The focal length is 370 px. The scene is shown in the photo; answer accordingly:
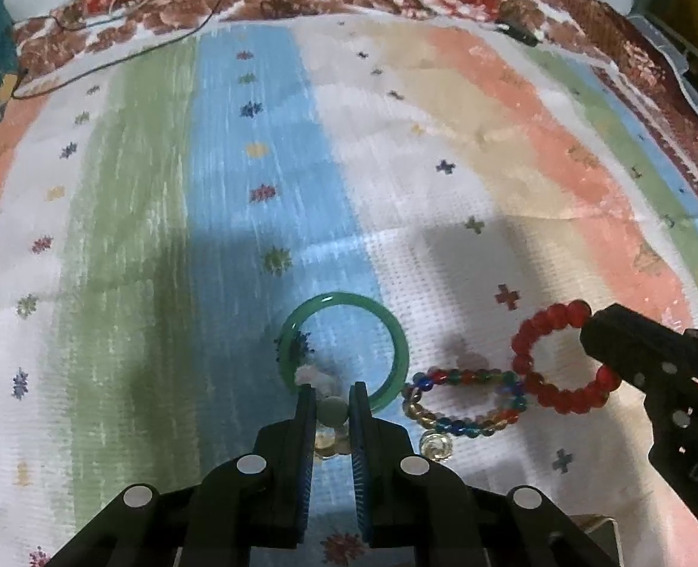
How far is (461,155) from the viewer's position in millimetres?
294

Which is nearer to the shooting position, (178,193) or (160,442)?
(160,442)

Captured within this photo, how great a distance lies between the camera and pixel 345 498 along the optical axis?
16.5 centimetres

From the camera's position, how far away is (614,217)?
0.951 feet

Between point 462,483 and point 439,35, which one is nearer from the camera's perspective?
point 462,483

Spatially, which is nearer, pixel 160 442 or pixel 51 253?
pixel 160 442

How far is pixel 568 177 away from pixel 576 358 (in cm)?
19.0

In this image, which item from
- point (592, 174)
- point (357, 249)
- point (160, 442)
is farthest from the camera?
point (592, 174)

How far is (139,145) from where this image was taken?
0.271m

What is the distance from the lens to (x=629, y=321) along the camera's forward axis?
4.77 inches

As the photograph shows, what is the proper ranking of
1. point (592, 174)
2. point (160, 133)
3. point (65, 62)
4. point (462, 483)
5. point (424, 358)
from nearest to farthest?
1. point (462, 483)
2. point (424, 358)
3. point (160, 133)
4. point (592, 174)
5. point (65, 62)

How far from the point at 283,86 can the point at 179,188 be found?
15.8 cm

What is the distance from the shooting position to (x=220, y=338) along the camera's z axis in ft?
0.658

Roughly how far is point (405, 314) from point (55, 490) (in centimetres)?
23.8

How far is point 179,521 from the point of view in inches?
2.31

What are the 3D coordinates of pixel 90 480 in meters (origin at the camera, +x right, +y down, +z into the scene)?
(-0.141, 0.106, 0.142)

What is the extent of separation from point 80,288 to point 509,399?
0.286 metres

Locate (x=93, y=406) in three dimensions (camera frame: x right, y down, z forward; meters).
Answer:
(-0.147, 0.069, 0.165)

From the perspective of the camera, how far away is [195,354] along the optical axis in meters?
0.194

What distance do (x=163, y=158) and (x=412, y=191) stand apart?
0.666 ft

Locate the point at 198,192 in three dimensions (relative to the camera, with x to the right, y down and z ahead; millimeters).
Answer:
(-111, -69, 250)

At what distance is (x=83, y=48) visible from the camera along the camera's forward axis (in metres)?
0.376

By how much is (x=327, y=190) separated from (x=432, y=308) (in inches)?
4.42
